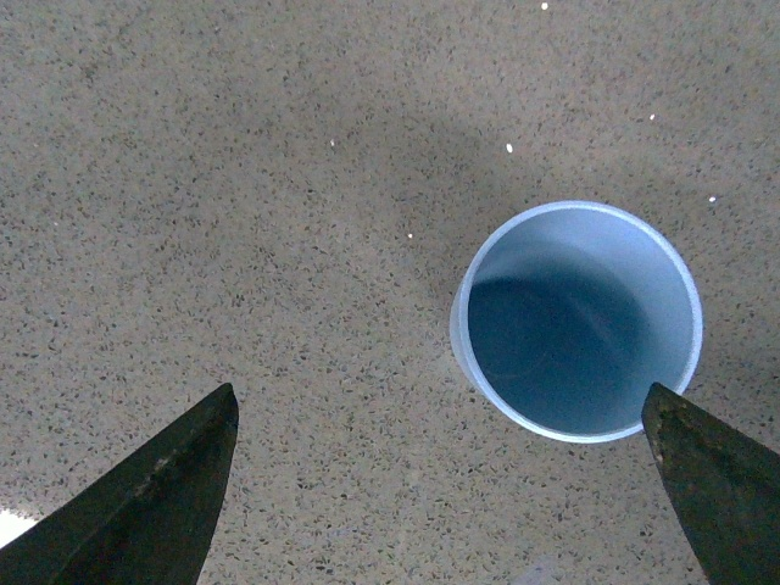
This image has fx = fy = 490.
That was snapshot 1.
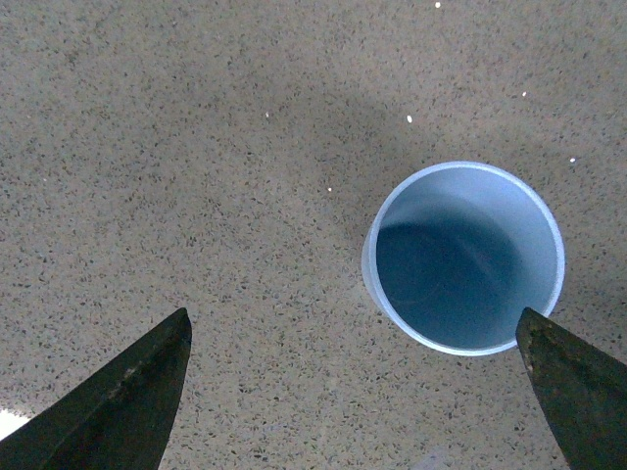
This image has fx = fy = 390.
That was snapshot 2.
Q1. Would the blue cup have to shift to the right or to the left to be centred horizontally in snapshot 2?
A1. Left

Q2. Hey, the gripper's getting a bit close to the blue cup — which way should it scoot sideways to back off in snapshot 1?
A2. Left

